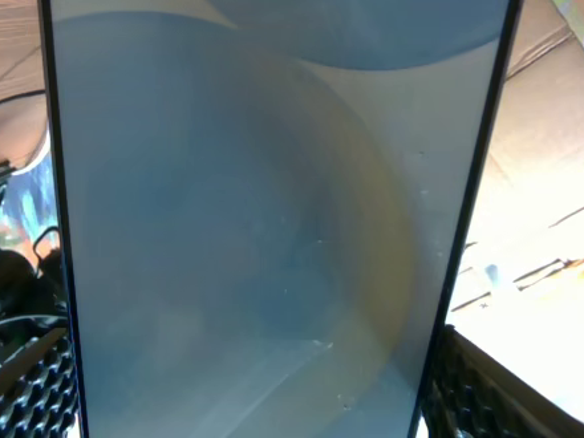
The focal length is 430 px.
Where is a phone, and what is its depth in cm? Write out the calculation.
Location: (274, 88)
Opposite edges: (59, 199), (473, 199)
Apparent span = 473 - 59 = 414 px
Actual span ≈ 7.2 cm
Distance from the camera = focal length * actual span / apparent span = 430 * 7.2 / 414 = 7.5 cm
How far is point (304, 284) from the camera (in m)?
0.080
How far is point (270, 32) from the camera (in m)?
0.067
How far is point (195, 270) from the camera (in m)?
0.080
